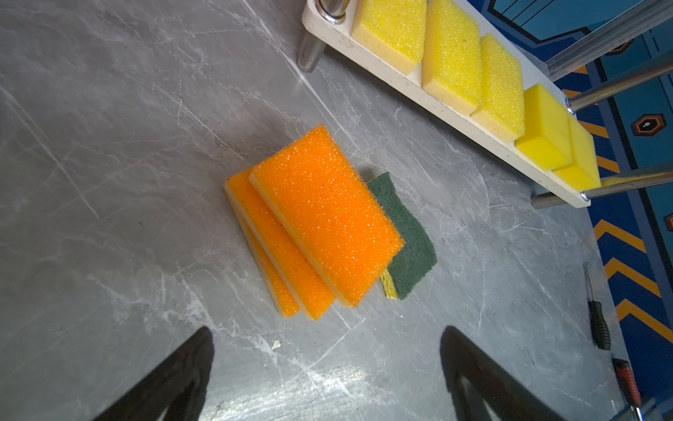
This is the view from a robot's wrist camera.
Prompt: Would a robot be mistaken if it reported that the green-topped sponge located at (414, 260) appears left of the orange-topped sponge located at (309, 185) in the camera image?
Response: yes

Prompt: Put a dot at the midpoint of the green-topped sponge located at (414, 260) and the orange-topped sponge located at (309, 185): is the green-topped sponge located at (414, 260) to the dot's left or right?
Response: right

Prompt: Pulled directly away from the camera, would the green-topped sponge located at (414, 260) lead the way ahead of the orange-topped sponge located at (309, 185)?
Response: yes

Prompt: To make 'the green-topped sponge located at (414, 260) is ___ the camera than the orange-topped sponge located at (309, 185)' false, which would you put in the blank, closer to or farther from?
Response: closer to

